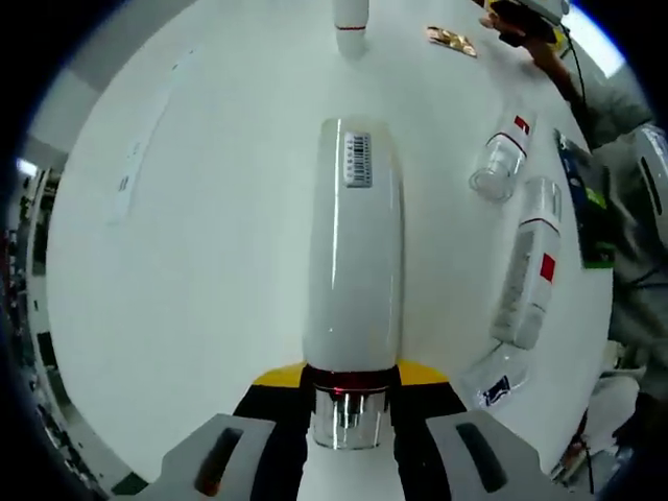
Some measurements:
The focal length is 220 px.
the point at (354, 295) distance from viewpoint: 0.096 m
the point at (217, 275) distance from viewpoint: 0.125 m
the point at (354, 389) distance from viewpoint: 0.087 m
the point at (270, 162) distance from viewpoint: 0.129 m
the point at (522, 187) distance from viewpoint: 0.129 m
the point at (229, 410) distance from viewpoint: 0.118 m
